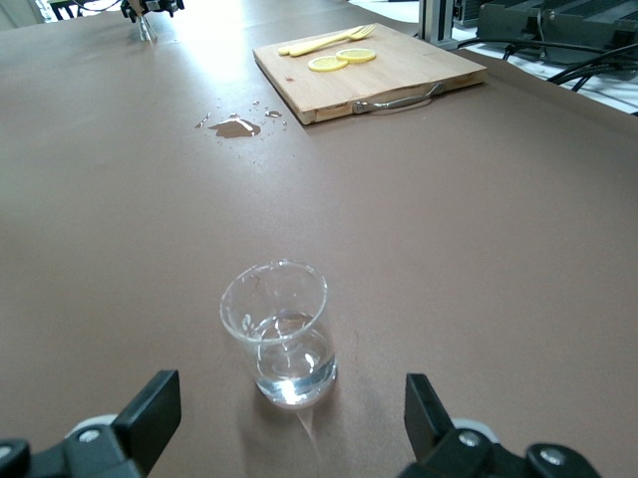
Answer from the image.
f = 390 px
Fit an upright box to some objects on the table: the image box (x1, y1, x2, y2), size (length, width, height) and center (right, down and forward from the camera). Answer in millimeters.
clear glass cup: [220, 260, 337, 409]; [77, 52, 45]; [-21, 44, 206] mm

